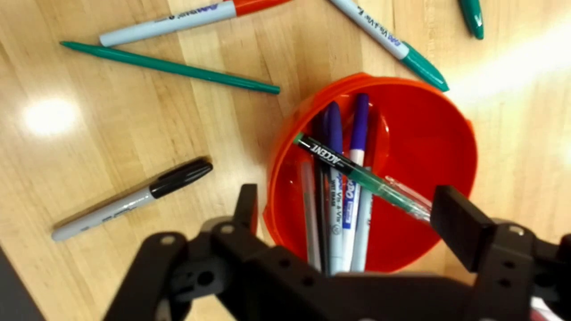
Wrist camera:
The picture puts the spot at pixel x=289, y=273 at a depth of 0.086 m.
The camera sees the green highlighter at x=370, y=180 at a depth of 0.220 m.
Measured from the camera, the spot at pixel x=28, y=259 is 0.268 m away.
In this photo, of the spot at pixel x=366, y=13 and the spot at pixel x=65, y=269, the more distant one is the spot at pixel x=65, y=269.
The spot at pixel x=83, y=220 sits 0.258 m from the camera.
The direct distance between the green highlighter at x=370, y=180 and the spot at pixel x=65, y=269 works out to 0.263 m.
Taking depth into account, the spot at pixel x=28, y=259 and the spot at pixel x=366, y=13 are 0.330 m apart.
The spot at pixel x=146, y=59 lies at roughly 0.225 m from the camera.
